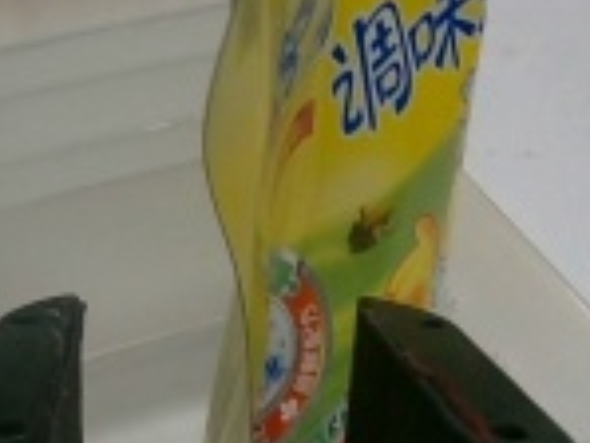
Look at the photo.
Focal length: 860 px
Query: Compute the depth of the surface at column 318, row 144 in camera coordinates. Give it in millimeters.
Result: 154
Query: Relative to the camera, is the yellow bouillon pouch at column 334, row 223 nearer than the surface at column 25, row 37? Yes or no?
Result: Yes.
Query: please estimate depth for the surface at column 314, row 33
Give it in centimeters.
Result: 13.5
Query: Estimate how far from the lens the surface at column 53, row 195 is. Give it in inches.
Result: 10.6
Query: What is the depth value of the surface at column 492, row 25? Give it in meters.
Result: 0.410
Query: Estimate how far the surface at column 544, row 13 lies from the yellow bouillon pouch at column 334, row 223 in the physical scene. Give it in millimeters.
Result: 292
